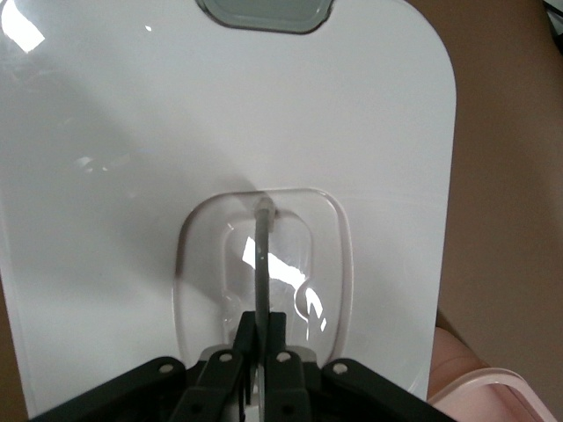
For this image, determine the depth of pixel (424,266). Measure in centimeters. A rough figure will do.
About 21 cm

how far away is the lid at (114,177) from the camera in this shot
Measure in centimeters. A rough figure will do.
About 15 cm

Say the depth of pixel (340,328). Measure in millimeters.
About 201 mm

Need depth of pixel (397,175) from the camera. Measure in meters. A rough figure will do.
About 0.19 m

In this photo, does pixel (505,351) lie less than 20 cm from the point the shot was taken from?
No

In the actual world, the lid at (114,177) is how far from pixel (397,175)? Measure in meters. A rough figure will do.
About 0.14 m

